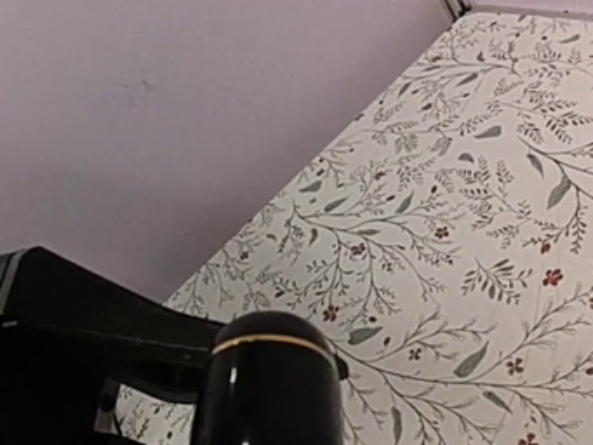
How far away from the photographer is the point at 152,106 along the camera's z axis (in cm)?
70.7

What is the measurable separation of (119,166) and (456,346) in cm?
46.7

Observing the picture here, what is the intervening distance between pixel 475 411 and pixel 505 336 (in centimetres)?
6.3

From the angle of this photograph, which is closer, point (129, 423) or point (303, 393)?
point (303, 393)

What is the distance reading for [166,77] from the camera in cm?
70.3

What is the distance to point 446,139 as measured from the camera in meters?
0.627

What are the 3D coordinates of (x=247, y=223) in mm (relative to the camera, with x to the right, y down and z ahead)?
(-61, 1, 741)

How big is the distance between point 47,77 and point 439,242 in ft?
1.546

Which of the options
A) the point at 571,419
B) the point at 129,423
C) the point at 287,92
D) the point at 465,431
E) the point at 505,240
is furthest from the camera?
the point at 287,92

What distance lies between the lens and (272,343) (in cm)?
8.4

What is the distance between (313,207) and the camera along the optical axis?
0.682 meters

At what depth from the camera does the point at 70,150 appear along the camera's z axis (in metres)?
0.676

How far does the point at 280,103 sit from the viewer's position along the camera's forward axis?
2.573ft

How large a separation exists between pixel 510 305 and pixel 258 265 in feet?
1.015

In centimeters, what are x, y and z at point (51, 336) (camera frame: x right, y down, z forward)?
(-5.6, 2.7, 12.7)

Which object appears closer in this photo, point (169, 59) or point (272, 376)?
point (272, 376)

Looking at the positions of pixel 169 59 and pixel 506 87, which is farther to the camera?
pixel 169 59

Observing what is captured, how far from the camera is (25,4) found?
597mm

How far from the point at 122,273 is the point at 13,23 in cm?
34.9

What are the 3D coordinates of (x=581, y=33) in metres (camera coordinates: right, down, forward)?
(0.331, -0.215, 0.608)

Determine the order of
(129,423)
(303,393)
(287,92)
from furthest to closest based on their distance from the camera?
(287,92)
(129,423)
(303,393)

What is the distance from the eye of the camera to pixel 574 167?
0.490 meters

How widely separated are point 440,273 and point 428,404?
4.92 inches
